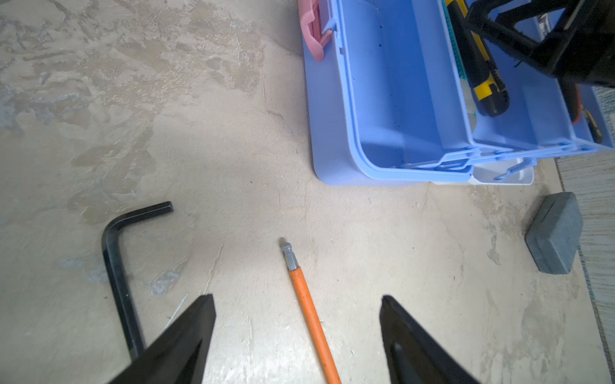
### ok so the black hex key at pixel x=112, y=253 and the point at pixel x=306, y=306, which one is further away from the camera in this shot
point at pixel x=306, y=306

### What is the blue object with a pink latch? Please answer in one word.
Toolbox

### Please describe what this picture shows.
The picture shows a black hex key, a slender orange pencil-like stick and a grey block on a worn, pale surface beside an open blue toolbox holding several items, with two dark gripper fingers at the bottom edge.

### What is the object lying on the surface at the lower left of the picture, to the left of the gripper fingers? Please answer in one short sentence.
It is a black hex key.

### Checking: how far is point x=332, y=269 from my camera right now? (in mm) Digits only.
209

